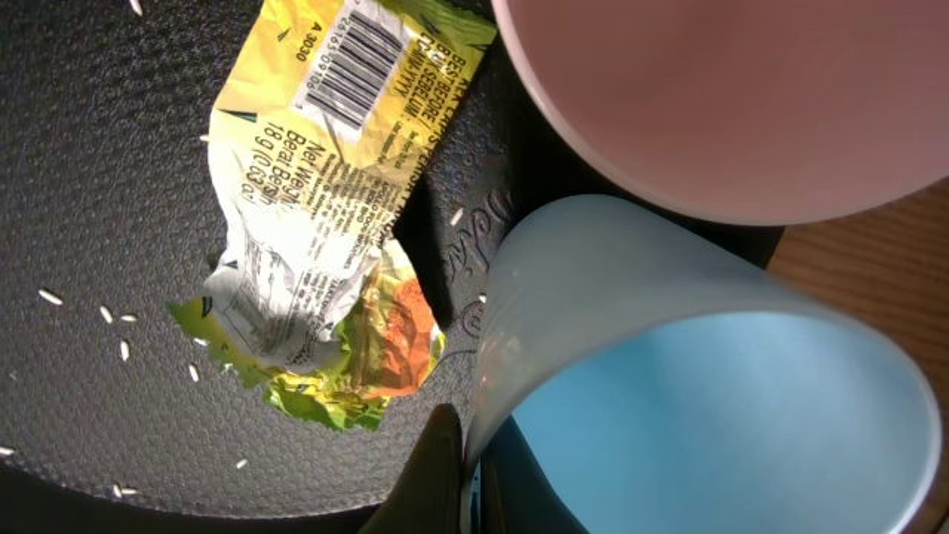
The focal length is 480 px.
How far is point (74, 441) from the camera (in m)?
0.182
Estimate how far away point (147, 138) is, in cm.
14.4
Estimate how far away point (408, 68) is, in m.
0.121
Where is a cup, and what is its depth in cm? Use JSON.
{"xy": [727, 414], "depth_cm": 10.9}
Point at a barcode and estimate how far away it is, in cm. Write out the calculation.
Position in the image: (364, 58)
Edge pixels: (329, 55), (383, 87)
Size in the image = sqrt((383 - 329)^2 + (87 - 55)^2) = 63 px
Physical size ≈ 1.4 cm
Depth = focal length * physical size / size in the image = 480 * 1.4 / 63 = 10.7 cm
